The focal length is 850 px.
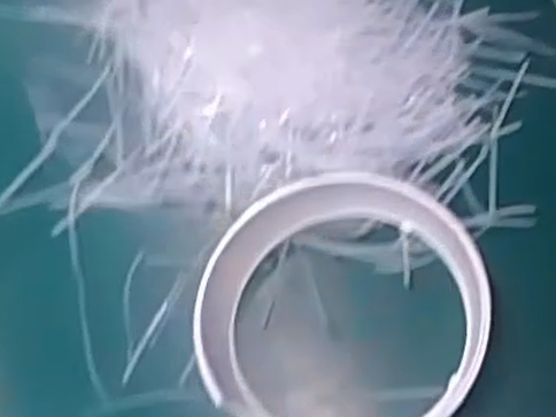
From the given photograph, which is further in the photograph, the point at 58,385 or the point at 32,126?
the point at 32,126

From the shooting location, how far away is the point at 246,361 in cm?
37.5

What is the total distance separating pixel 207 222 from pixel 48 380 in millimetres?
95

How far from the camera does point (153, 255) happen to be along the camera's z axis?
0.399m

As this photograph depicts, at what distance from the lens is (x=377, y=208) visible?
379mm

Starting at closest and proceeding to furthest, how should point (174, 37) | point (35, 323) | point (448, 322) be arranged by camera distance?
point (448, 322)
point (35, 323)
point (174, 37)

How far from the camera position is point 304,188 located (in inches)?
14.39

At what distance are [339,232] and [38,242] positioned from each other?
0.141 m

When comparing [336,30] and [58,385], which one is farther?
[336,30]

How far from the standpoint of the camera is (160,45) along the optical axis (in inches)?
17.28

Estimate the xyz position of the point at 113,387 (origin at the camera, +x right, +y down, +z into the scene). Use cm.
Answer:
(-7.0, 7.7, 37.6)

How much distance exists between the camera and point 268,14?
43.2cm

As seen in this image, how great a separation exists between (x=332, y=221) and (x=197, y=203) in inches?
2.52

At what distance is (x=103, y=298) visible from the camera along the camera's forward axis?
39.6 cm

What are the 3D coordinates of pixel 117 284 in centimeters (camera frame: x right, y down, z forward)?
(-7.1, 3.4, 39.8)

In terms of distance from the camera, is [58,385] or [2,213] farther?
[2,213]

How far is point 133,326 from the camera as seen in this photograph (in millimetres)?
388

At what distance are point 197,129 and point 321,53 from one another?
70mm

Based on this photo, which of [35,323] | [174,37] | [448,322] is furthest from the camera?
[174,37]

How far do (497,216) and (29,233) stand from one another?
0.217 meters

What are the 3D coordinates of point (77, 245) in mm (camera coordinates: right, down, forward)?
(-91, 17, 410)

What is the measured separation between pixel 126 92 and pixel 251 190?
8.5 centimetres

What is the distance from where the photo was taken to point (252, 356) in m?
0.376
